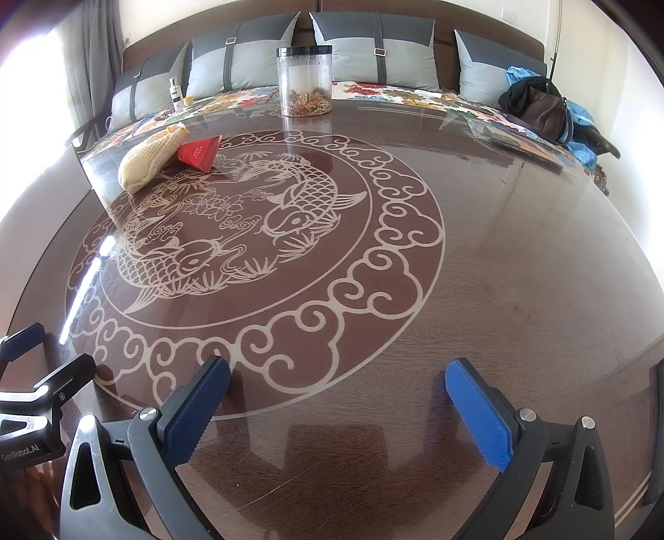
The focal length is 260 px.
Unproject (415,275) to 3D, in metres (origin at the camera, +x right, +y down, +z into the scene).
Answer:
(0.048, -0.006, 0.149)

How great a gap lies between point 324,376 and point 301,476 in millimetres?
49

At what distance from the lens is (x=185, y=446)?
0.061 metres

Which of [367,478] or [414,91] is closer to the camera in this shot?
[367,478]

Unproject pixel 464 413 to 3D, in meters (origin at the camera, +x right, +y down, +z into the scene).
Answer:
(0.052, 0.052, 0.085)

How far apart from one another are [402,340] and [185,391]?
0.101 meters

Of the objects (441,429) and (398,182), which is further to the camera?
(398,182)

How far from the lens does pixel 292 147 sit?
255 mm

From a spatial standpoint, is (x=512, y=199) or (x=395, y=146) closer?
(x=512, y=199)

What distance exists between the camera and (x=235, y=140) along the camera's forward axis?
28.2 centimetres

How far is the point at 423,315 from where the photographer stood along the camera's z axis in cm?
13.3

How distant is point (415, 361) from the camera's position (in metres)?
0.118

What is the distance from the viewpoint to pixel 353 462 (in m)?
0.090

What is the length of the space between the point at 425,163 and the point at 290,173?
140mm

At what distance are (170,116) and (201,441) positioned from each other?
120.4 cm

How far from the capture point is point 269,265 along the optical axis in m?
0.152

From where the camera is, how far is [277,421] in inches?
3.96

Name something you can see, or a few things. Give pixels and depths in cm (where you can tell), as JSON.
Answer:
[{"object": "dark glass-topped table", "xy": [519, 269]}, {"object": "cream knitted pouch", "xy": [147, 160], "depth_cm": 20.0}, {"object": "red packet", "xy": [200, 153], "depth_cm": 22.3}, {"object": "black lid", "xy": [304, 50]}]
